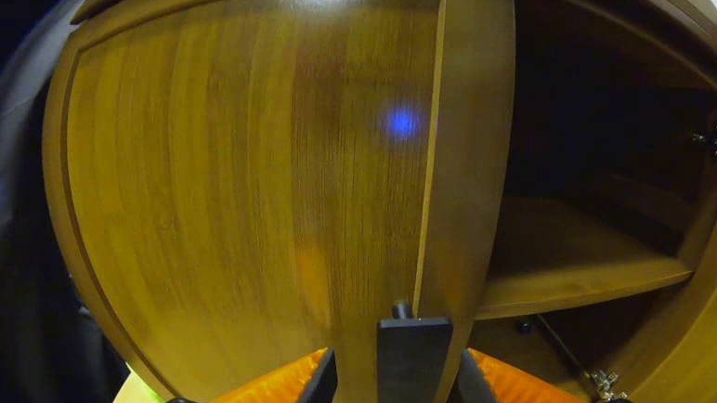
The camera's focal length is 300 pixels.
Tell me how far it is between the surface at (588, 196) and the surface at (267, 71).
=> 39.6 centimetres
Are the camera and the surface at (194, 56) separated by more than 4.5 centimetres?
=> Yes
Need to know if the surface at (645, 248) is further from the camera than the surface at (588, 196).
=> No
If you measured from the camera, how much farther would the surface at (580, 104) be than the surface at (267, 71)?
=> 17.8 centimetres
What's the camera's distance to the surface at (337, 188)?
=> 12.0 centimetres
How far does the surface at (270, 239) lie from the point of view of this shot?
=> 12.8 centimetres
